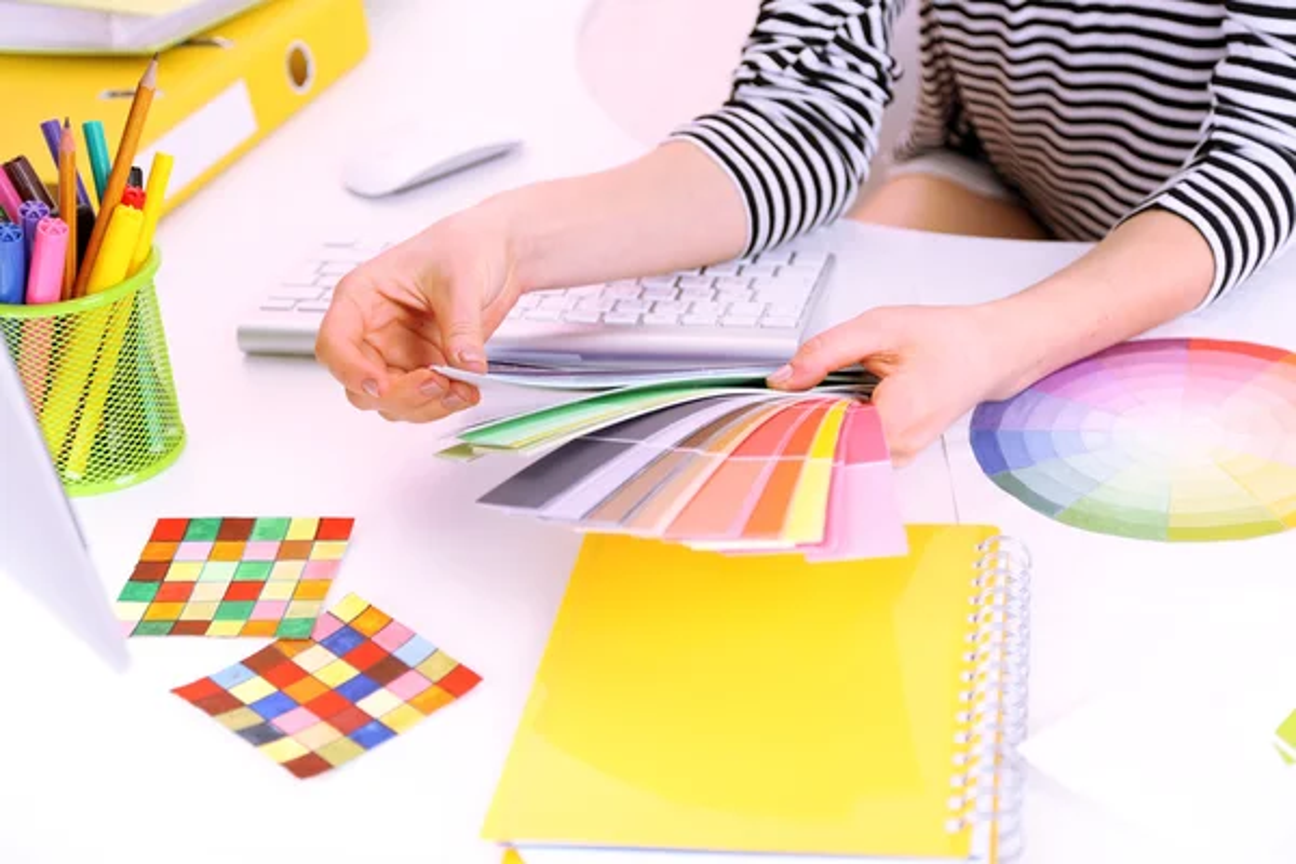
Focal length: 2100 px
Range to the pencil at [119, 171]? 92.1cm
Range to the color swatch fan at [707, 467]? 82.7cm
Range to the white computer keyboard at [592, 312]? 102.5cm
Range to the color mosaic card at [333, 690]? 82.7cm
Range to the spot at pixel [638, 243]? 104.7cm
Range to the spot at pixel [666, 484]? 81.5cm
